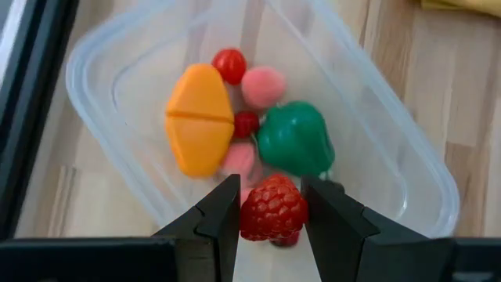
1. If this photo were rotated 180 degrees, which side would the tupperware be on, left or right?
right
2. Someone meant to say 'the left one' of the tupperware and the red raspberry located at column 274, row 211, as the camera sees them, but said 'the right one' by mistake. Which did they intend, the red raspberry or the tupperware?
the tupperware
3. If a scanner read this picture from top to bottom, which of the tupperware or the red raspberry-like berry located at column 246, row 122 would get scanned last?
the red raspberry-like berry
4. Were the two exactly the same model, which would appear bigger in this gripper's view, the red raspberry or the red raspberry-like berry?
the red raspberry
